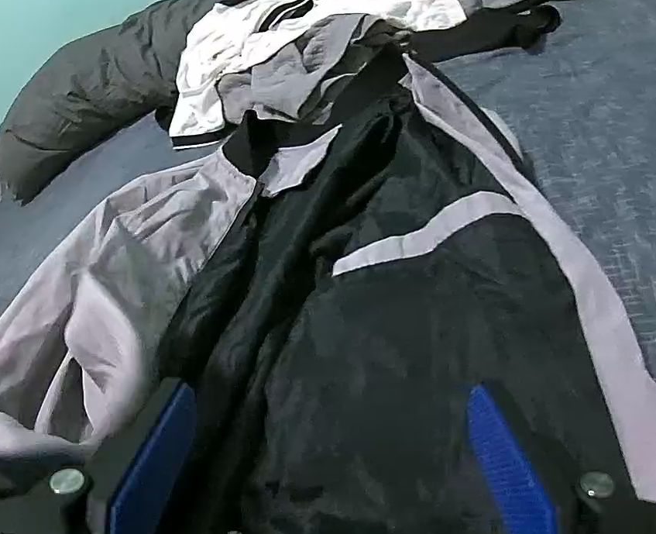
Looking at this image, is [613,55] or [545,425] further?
[613,55]

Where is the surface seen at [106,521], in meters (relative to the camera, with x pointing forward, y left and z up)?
(0.066, 0.038, -0.043)

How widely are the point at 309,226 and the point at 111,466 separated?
0.905ft

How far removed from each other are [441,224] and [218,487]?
190 millimetres

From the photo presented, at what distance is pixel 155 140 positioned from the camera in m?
0.801

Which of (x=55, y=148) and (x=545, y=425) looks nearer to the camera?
(x=545, y=425)

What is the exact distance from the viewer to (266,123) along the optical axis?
0.544 m

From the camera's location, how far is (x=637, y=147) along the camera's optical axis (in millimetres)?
295

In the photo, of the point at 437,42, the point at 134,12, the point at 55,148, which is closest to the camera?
the point at 437,42

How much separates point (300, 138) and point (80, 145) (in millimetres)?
680

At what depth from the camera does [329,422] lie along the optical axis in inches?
8.59

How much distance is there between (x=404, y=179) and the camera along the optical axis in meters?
0.323

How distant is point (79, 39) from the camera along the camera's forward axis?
3.206 feet

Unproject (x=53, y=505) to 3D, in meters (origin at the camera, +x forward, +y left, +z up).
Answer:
(0.066, 0.049, -0.042)

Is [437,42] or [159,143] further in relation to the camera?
[159,143]

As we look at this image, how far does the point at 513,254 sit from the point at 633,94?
0.818 feet

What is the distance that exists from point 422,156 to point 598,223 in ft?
0.423

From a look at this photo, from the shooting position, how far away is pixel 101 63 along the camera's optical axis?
876 mm

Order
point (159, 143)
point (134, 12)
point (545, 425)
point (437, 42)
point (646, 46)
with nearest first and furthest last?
point (545, 425)
point (646, 46)
point (437, 42)
point (159, 143)
point (134, 12)

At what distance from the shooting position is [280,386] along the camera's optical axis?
9.45 inches

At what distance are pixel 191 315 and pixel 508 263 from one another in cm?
22.5

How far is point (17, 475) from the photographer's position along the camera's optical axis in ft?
0.404

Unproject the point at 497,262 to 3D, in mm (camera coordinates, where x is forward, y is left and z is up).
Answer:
(232, -86, 2)
